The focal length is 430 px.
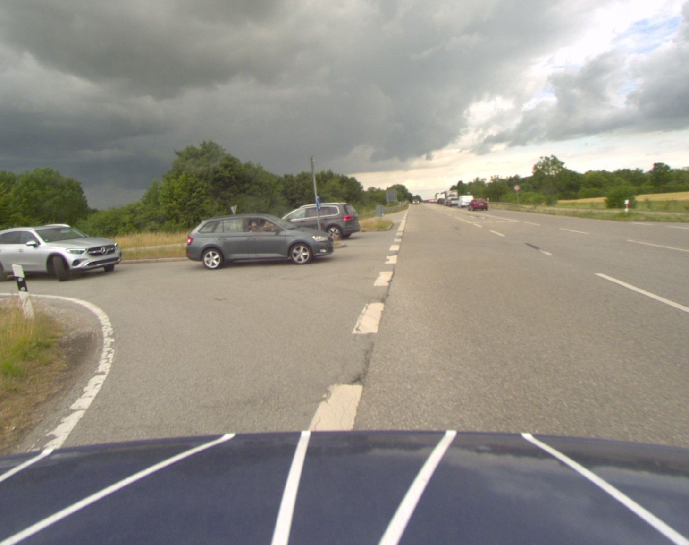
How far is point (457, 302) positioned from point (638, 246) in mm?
9268

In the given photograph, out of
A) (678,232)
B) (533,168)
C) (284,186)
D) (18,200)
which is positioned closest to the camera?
(678,232)

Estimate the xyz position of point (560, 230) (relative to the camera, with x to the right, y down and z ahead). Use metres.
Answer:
(9.43, -1.96, 19.95)

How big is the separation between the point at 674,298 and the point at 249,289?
7279 mm

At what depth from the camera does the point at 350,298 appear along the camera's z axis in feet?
25.2

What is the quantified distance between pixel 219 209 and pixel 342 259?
31711mm

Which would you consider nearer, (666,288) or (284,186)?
(666,288)

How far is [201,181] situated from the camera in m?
41.1

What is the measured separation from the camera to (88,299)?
9.33 m

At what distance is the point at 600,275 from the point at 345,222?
10.6 meters

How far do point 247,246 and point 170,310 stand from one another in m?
4.23

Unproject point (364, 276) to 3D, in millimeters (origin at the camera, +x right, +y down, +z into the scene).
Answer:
(381, 70, 9870)

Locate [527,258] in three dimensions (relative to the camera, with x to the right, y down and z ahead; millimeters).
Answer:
(4683, -437, 11732)

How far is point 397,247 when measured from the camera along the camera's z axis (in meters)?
15.7

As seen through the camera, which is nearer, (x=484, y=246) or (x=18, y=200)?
(x=484, y=246)

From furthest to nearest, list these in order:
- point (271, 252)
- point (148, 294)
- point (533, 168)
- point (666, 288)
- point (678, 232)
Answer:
point (533, 168) > point (678, 232) > point (271, 252) > point (148, 294) > point (666, 288)

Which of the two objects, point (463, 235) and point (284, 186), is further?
point (284, 186)

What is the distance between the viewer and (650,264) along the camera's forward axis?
10.1 metres

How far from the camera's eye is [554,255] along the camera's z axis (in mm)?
12114

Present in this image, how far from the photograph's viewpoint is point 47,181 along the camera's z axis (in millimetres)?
38653

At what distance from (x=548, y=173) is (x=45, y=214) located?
186ft

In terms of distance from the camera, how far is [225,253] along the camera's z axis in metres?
11.6

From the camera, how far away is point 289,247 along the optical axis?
35.6 ft
